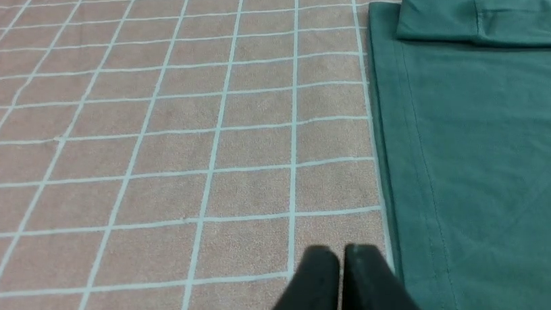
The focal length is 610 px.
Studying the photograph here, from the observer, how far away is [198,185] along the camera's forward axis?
345 mm

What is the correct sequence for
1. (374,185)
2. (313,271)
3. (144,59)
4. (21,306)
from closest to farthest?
1. (313,271)
2. (21,306)
3. (374,185)
4. (144,59)

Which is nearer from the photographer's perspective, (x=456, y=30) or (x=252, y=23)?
(x=456, y=30)

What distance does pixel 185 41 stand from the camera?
476 millimetres

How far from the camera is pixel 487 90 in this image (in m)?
0.380

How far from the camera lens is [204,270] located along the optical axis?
29.7cm

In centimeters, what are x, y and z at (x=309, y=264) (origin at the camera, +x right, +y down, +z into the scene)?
(0.6, 1.9, 10.6)

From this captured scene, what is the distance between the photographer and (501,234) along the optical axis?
0.952 ft

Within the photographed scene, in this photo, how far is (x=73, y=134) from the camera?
397mm

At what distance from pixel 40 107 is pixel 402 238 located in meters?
0.265

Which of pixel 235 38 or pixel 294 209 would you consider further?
pixel 235 38

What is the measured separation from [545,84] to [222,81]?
21.5cm

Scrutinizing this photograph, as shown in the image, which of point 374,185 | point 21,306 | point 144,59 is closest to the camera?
point 21,306

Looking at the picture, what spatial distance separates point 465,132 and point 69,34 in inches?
12.87

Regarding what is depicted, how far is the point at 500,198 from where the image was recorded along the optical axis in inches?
12.12

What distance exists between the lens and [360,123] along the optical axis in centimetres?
37.2

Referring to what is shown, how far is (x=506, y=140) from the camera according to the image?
1.118 ft

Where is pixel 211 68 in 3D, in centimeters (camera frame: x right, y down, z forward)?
(-4.6, -6.2, 44.1)

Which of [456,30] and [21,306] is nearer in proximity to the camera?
[21,306]

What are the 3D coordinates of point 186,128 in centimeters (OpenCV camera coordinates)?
(-5.5, -1.7, 38.8)

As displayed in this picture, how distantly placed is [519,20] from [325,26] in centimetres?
14.5

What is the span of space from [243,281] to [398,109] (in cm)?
15.3

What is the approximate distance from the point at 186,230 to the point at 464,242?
140 mm
